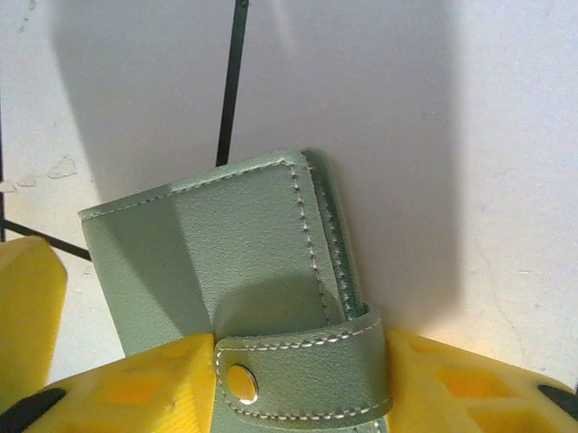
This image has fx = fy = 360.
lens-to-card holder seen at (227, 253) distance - 8.6 cm
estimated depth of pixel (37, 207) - 13.6 cm
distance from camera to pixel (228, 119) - 9.9 cm
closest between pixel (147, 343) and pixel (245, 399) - pixel (245, 399)
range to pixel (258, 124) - 9.6 cm
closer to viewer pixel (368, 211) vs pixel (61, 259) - pixel (368, 211)
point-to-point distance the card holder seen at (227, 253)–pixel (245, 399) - 3.5 cm
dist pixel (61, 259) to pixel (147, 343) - 5.9 cm
